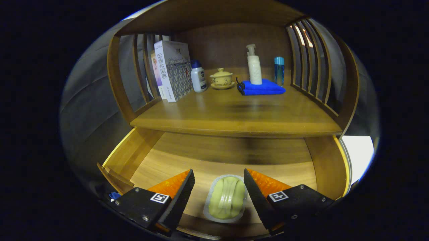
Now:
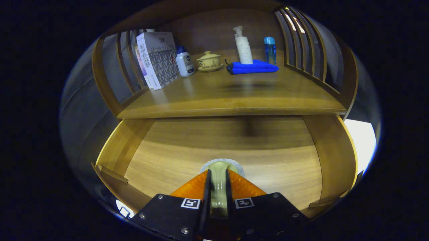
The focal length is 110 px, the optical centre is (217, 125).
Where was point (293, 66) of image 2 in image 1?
[299, 87]
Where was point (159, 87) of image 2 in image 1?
[174, 100]
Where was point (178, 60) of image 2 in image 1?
[193, 74]
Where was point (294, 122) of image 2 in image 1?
[295, 141]
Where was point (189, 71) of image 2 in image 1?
[202, 87]
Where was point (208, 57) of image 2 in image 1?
[221, 75]
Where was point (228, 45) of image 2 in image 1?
[239, 61]
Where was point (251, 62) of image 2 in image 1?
[260, 82]
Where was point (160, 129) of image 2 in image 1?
[170, 140]
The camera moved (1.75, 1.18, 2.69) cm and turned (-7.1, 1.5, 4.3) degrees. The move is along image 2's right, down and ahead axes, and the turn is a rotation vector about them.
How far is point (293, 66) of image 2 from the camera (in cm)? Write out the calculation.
Same point in image 1: (299, 87)
Lens distortion: too large to triangulate
Estimated depth: about 25.8 cm
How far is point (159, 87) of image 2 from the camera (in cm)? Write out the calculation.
Same point in image 1: (174, 100)
Lens distortion: too large to triangulate
Estimated depth: about 27.7 cm
